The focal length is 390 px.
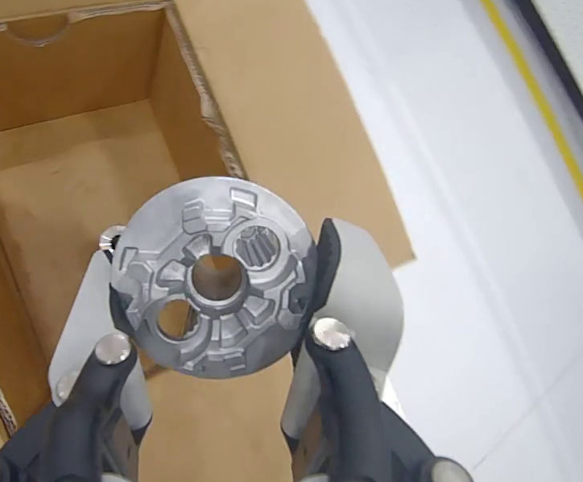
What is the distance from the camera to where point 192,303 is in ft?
0.370

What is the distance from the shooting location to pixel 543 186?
1.794 metres

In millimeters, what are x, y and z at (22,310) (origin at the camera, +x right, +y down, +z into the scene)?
(-270, 74, 360)

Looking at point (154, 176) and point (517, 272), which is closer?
point (154, 176)

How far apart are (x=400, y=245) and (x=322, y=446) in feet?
0.977

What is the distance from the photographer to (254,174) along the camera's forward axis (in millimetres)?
327

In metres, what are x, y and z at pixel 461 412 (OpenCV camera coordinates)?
(0.562, 0.579, 1.377)

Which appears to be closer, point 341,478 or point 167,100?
point 341,478

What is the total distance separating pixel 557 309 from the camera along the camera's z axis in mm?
1680

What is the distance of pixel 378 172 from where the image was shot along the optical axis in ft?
1.184

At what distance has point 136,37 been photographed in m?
0.333

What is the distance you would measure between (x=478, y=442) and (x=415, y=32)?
1.568 meters

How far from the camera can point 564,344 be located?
5.438ft

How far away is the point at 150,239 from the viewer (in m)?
0.109

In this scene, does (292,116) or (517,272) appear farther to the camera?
(517,272)

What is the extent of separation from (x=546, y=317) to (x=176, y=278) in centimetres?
186.9

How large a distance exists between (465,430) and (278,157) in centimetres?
138.4

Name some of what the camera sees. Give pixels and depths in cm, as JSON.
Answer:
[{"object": "cast metal disc", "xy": [204, 234], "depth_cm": 11.1}]
